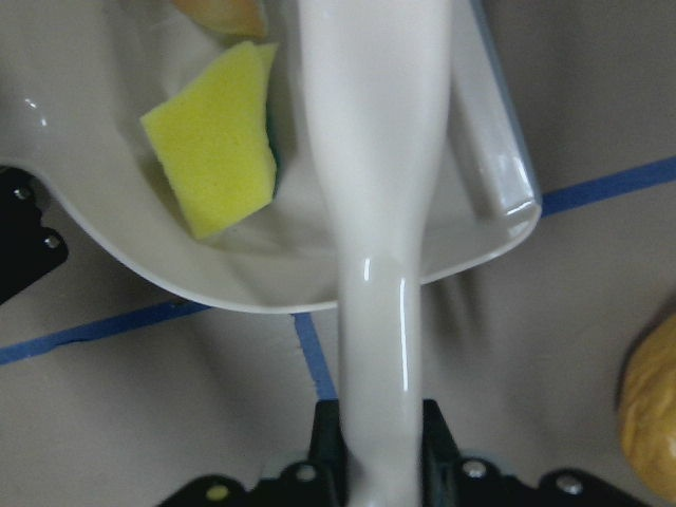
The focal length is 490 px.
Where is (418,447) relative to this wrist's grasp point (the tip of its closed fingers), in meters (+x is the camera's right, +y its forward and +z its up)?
(0.009, -0.031, 0.008)

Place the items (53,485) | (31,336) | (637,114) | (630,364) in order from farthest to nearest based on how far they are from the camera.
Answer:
(53,485) → (31,336) → (630,364) → (637,114)

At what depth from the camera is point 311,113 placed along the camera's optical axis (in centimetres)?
12.7

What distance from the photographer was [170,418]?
26.8cm

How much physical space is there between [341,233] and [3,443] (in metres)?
0.285

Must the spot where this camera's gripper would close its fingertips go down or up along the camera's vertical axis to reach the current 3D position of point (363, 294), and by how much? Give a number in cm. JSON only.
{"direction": "up", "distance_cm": 4.9}

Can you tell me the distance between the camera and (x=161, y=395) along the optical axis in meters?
0.265

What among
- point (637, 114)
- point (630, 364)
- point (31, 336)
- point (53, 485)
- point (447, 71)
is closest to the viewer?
point (447, 71)

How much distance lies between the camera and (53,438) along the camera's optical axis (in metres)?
0.283

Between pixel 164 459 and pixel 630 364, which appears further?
pixel 164 459

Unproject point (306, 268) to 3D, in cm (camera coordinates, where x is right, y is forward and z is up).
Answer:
(-1.7, 21.6, -0.8)

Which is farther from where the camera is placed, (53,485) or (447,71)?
(53,485)

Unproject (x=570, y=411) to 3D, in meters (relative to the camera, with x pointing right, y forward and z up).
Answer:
(0.110, 0.237, -0.078)

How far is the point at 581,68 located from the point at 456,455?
0.162m

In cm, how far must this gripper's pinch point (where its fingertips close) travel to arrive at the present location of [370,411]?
3.8

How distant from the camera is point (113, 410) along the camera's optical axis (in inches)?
10.71

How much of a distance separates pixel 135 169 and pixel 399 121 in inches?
5.76

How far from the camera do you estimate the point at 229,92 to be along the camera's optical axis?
0.620ft

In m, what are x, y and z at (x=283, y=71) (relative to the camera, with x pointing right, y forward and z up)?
(-0.025, 0.200, 0.073)

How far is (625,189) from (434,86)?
132 mm

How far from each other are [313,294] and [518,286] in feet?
0.308

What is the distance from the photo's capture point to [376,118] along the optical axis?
0.397 feet

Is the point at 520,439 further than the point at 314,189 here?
Yes

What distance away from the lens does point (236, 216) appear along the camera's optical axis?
0.206 metres

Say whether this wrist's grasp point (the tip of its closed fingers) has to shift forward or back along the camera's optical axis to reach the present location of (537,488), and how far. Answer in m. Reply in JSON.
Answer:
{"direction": "back", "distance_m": 0.047}

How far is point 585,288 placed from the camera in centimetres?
22.1

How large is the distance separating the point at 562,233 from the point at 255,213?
0.136 metres
